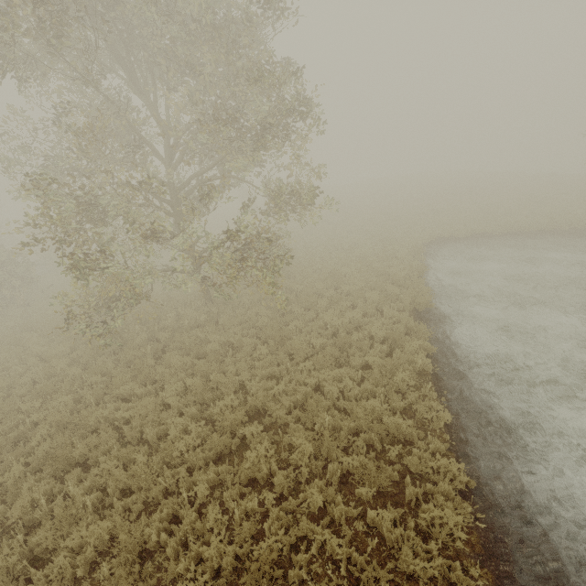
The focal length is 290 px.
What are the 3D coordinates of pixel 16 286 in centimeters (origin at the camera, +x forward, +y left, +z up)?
(1709, 1611, 40)

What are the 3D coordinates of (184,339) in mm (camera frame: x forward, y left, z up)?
(10859, 4021, -1714)

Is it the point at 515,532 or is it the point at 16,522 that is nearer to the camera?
the point at 515,532

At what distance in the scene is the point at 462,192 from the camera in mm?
30125

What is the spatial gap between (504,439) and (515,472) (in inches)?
30.0

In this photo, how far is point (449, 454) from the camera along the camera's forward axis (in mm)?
6277

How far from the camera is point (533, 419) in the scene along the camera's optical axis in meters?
6.94

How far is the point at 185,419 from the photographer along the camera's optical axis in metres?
7.94

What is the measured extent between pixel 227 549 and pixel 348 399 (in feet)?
13.8

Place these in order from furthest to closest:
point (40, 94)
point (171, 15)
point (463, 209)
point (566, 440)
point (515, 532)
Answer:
point (463, 209), point (40, 94), point (171, 15), point (566, 440), point (515, 532)

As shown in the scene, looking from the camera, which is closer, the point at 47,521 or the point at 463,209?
the point at 47,521

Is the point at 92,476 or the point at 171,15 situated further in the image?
the point at 171,15

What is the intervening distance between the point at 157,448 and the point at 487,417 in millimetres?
8193

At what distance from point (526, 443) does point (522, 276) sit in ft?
31.2

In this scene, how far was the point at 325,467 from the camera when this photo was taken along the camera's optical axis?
6406mm

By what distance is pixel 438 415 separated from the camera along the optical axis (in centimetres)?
676

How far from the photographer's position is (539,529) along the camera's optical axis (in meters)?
5.00

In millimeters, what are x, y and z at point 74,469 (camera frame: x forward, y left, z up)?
(6953, 5182, -4183)

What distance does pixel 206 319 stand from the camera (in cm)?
1247

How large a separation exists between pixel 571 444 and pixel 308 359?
663cm

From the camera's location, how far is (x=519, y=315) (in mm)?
10789

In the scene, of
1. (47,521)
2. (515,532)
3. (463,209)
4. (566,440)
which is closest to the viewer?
(515,532)
